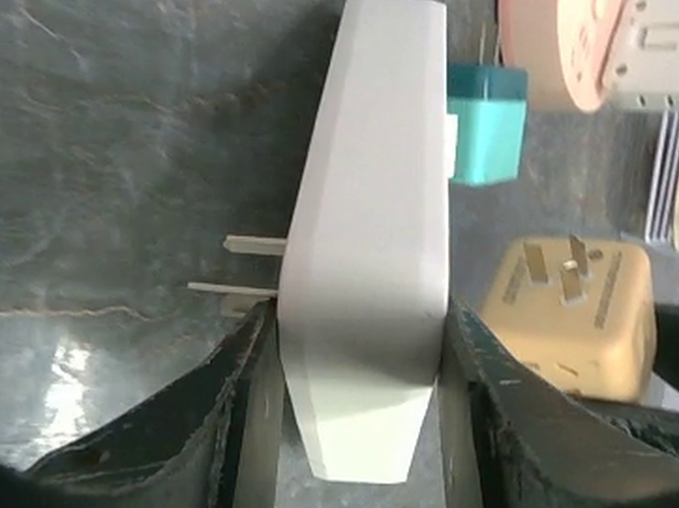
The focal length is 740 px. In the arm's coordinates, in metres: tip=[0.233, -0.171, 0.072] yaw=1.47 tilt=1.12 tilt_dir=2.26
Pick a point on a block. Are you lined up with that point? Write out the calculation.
Block: at (364, 229)
Where the gripper would land if lowered vertically: (362, 323)
Error right in the picture ≈ 0.001 m
Error up in the picture ≈ 0.019 m
Picture right, in the arm's axes = (cos(yaw), sin(yaw)) = (cos(1.47), sin(1.47)) = (0.101, 0.995)
Picture up, in the arm's axes = (-sin(yaw), cos(yaw)) = (-0.995, 0.101)
Move = error right · picture right + error up · picture up = 0.001 · (0.101, 0.995) + 0.019 · (-0.995, 0.101) = (-0.019, 0.003) m
Goal = tip + move = (0.233, -0.171) + (-0.019, 0.003) = (0.214, -0.168) m
Distance to move = √((-0.019)² + 0.003²) = 0.019 m
Lined up (within 0.02 m)? 0.019 < 0.02, so yes
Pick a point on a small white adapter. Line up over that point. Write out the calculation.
Small white adapter: at (674, 45)
Where the gripper would land if lowered vertically: (362, 323)
Error right in the picture ≈ 0.251 m
Error up in the picture ≈ 0.067 m
Picture right, in the arm's axes = (cos(yaw), sin(yaw)) = (cos(1.47), sin(1.47)) = (0.101, 0.995)
Picture up, in the arm's axes = (-sin(yaw), cos(yaw)) = (-0.995, 0.101)
Move = error right · picture right + error up · picture up = 0.251 · (0.101, 0.995) + 0.067 · (-0.995, 0.101) = (-0.041, 0.257) m
Goal = tip + move = (0.233, -0.171) + (-0.041, 0.257) = (0.192, 0.086) m
Distance to move = √((-0.041)² + 0.257²) = 0.260 m
Already lined up (within 0.02 m)? 0.260 ≥ 0.02, so no
